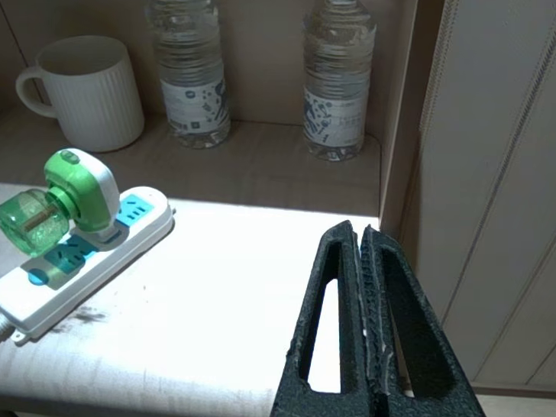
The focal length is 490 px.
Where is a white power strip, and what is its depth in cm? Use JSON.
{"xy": [50, 283], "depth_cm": 42.9}
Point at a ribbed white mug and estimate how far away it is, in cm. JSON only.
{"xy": [67, 62], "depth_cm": 57.8}
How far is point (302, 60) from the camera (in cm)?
58.5
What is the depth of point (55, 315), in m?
0.432
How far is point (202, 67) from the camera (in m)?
0.540
